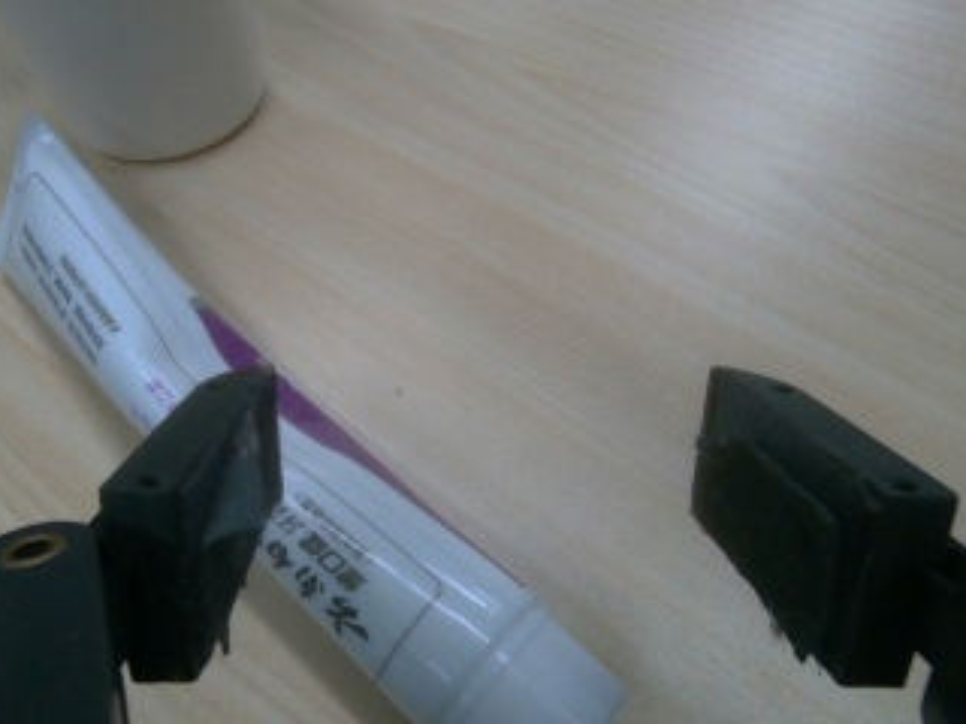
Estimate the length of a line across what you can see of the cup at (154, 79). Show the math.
Real span: about 6.6 cm
Edge pixels: (40, 79), (264, 79)
Apparent span = 264 - 40 = 224 px
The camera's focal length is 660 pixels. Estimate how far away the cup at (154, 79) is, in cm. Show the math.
Depth = focal length * real span / apparent span = 660 * 6.6 / 224 = 19.4 cm
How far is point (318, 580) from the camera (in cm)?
11.1
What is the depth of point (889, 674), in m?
0.07
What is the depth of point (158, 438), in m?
0.07
